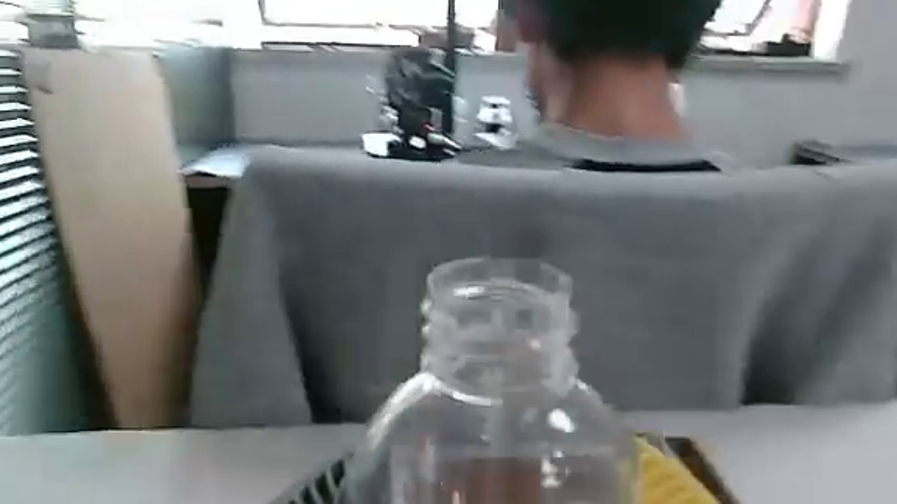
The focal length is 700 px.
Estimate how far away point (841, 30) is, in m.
2.054
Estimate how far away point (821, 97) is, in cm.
213.5
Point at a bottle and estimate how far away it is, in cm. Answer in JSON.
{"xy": [491, 479], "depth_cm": 9.0}
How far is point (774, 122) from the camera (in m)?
2.144
